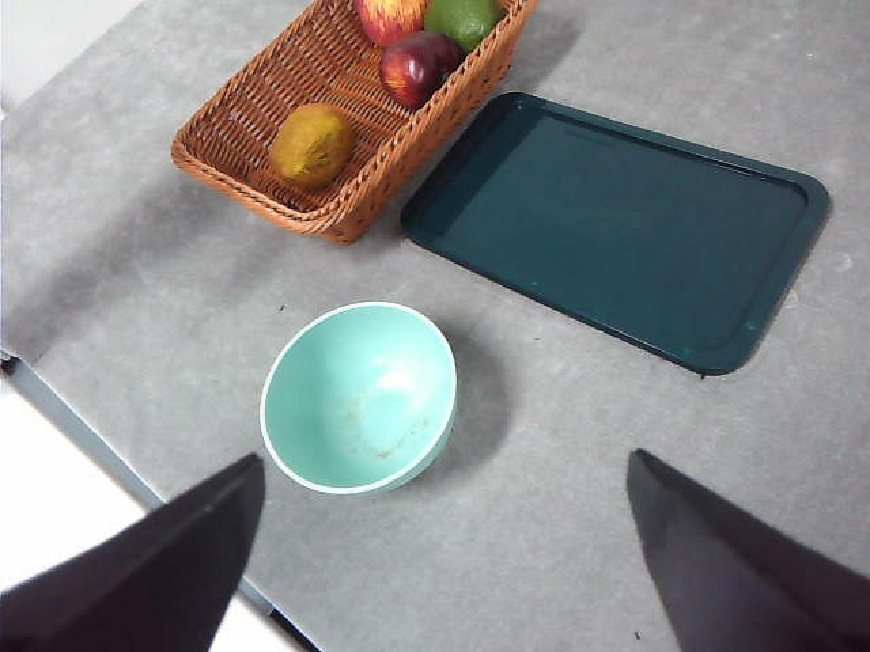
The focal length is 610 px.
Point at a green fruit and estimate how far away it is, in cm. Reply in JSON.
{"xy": [466, 21], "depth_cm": 49.0}
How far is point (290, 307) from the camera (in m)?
0.47
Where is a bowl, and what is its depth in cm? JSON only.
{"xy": [358, 404], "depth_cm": 40.9}
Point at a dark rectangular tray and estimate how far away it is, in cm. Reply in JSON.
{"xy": [669, 243], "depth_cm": 41.5}
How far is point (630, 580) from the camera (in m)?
0.33
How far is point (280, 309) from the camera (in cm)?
47.3
